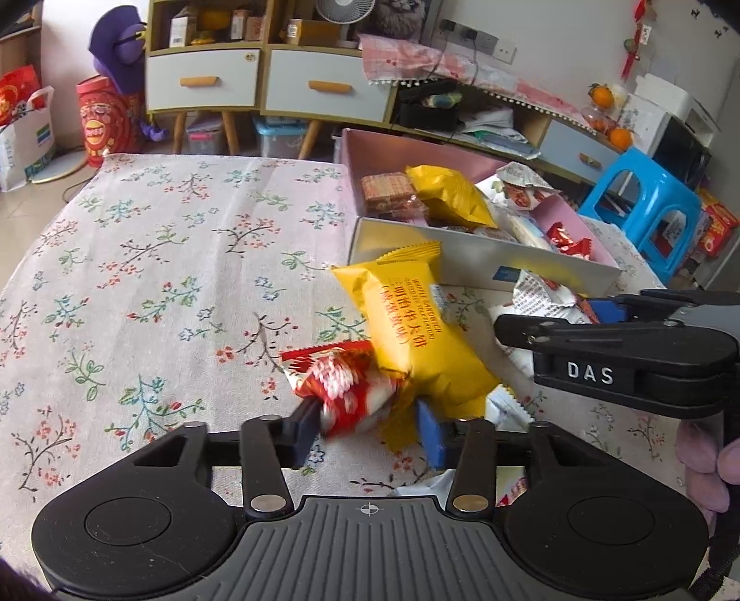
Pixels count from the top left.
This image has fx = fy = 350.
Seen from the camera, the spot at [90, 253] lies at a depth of 21.0 centimeters.
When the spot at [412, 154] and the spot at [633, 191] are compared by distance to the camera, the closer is the spot at [412, 154].
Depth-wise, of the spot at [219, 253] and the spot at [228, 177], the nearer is the spot at [219, 253].
